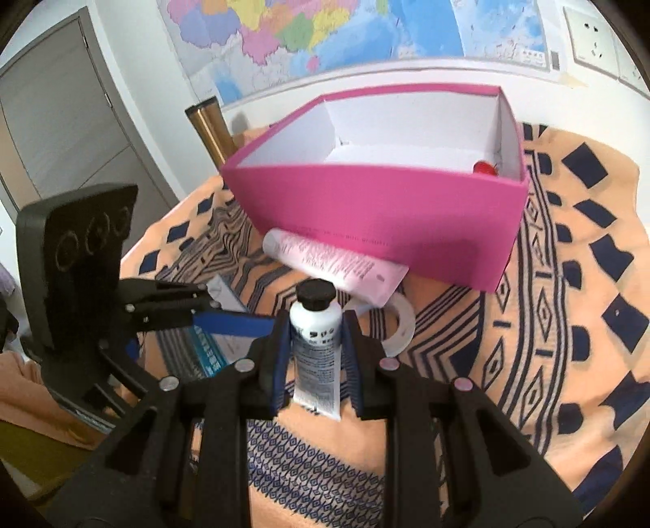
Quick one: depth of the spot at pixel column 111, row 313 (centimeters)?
11.7 centimeters
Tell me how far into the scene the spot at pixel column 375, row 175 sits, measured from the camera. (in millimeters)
152 millimeters
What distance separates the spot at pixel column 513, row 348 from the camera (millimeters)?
128 millimeters
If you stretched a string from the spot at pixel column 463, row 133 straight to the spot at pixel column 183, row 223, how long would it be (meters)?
0.516 meters
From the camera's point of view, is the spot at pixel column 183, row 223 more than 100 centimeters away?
no
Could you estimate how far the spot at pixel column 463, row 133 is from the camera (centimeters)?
28.2 centimeters
